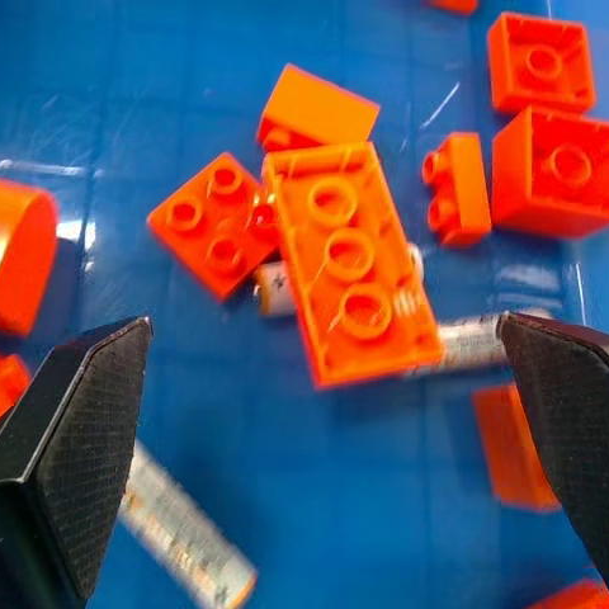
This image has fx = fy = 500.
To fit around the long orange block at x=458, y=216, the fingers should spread 1.4 cm.
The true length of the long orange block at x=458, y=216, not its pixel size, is 3.4 cm.
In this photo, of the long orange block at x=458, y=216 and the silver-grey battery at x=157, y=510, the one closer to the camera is the silver-grey battery.
